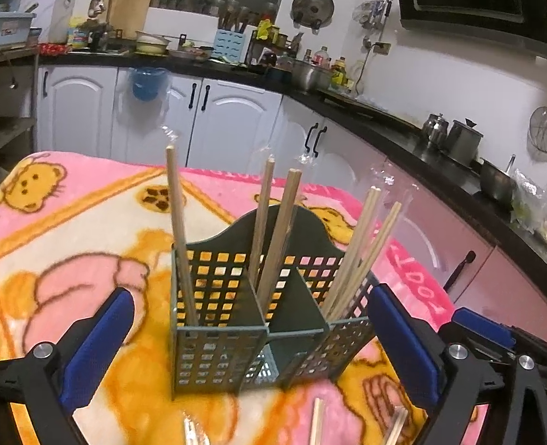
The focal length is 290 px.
Question: What is the distance between the camera and the point at (352, 52)?
Answer: 165.9 centimeters.

Question: From the camera, how far is the point at (97, 24)?
Answer: 108.0 centimeters.

Question: How far is the point at (66, 30) from me, looking through this camera?
Answer: 113.1 centimeters.

Question: camera to the point at (331, 309) distance pls
Answer: 27.3 centimeters.

Question: Which is the more distant of the point at (318, 172) and the point at (120, 411)?
Answer: The point at (318, 172).

Question: I'd like the distance from the camera to the point at (480, 201).
Answer: 45.9 centimeters.

